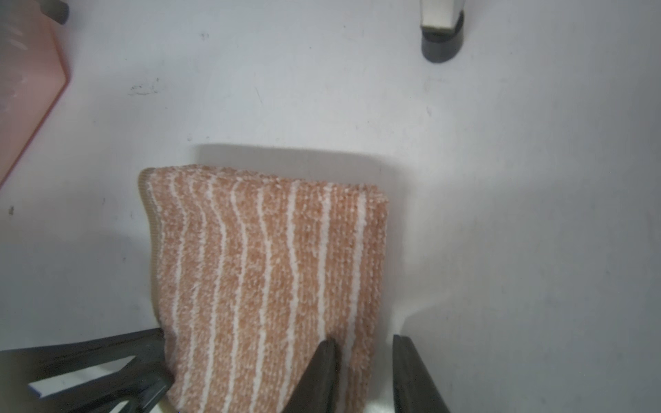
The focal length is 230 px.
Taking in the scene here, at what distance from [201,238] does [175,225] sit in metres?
0.018

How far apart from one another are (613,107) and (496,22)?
0.050 m

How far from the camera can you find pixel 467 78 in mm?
93

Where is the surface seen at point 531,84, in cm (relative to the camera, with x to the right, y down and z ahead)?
(7.0, -4.6, 8.7)

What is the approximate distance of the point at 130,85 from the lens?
6.33 inches

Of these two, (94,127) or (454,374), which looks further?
(94,127)

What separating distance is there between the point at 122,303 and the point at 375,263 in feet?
0.603

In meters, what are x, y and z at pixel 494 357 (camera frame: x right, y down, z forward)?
(0.058, 0.051, 0.088)

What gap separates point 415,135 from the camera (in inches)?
3.91

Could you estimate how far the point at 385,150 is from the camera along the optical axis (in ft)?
0.339

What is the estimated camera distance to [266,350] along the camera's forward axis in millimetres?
106

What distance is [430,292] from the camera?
0.096 m

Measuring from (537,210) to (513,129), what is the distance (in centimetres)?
3.0

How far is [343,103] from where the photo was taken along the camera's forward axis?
110 mm

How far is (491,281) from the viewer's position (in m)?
0.089

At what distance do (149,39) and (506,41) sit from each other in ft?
0.690

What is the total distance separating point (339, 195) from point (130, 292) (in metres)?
0.168

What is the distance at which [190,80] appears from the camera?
143 mm

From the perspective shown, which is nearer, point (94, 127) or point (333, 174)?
point (333, 174)

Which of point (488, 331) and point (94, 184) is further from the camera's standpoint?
point (94, 184)

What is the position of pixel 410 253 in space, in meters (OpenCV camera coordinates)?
(0.029, 0.016, 0.099)
